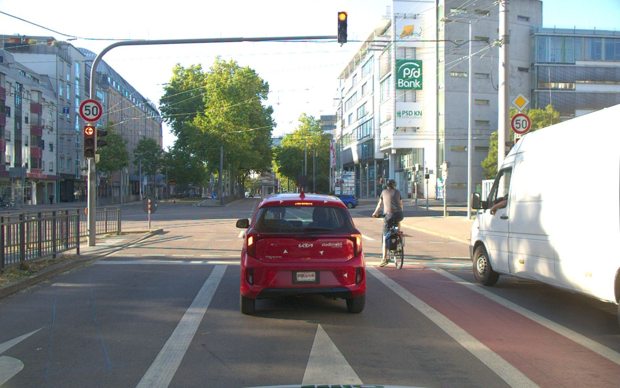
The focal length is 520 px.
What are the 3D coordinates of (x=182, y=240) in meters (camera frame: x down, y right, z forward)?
(1.46, -4.15, 16.35)

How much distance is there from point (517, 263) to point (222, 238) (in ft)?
36.0

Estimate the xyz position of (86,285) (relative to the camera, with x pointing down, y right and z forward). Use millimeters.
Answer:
(1473, -3740, 8526)

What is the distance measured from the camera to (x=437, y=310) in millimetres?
6939

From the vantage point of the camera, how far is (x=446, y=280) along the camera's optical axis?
31.0 ft

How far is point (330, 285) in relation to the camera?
20.7 feet

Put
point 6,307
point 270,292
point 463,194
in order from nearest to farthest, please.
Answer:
point 270,292 → point 6,307 → point 463,194

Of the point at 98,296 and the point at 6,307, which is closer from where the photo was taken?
the point at 6,307

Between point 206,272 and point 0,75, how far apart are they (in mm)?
60329

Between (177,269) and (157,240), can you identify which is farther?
(157,240)

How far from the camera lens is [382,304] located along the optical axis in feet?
21.3

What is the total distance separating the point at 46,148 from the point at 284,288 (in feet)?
253

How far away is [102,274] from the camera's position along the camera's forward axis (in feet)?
31.0

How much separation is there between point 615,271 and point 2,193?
6727cm

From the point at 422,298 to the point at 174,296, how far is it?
3.67 m

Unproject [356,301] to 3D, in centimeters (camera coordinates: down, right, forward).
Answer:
(132, 52, 653)

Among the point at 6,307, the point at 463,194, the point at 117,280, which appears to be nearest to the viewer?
the point at 6,307

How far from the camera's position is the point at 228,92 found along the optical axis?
64686 millimetres

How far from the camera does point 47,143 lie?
241ft

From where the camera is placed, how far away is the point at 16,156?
211 ft

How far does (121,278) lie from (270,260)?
4003mm

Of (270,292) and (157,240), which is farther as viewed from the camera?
(157,240)

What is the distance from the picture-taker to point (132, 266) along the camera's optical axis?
415 inches
